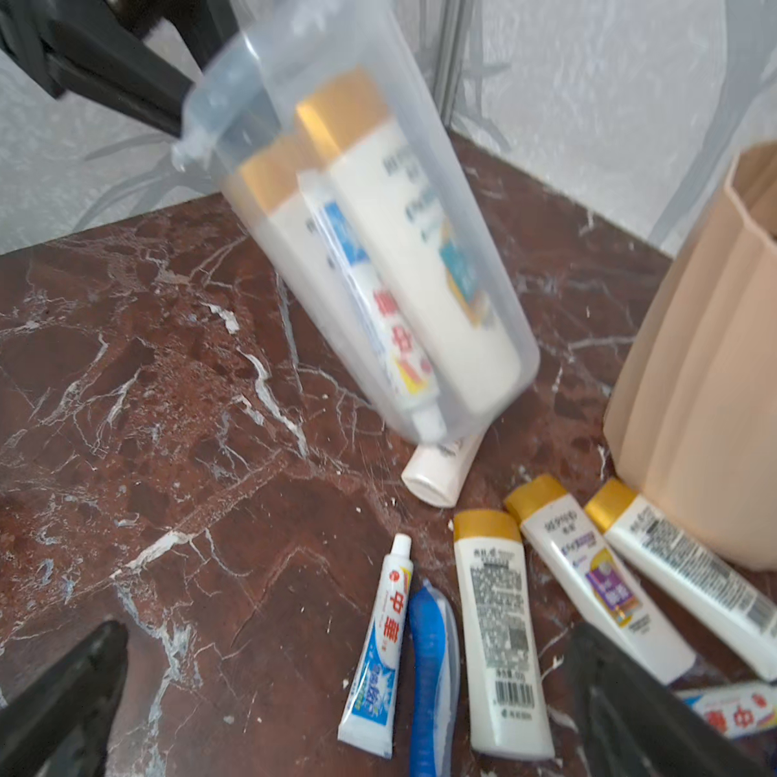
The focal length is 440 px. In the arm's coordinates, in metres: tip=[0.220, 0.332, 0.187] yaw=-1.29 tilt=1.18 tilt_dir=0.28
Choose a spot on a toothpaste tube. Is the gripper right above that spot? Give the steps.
Toothpaste tube: pixel (366, 726)
Going straight down, the gripper lands at: (343, 731)
Gap right in the picture ~ 0.012 m
Gap up in the picture ~ 0.003 m
Picture right, in the arm's axes = (cos(yaw), sin(yaw)) = (cos(-1.29), sin(-1.29)) = (0.277, -0.961)
Picture up, in the arm's axes = (-sin(yaw), cos(yaw)) = (0.961, 0.277)
Move = gap right * picture right + gap up * picture up = 0.012 * (0.277, -0.961) + 0.003 * (0.961, 0.277) = (0.006, -0.011) m
New position = tip + move = (0.220, 0.332) + (0.006, -0.011) = (0.226, 0.321) m
Length of the move = sqrt(0.006**2 + (-0.011)**2) = 0.013 m
Lined up (within 0.02 m)? 0.013 < 0.02, so yes
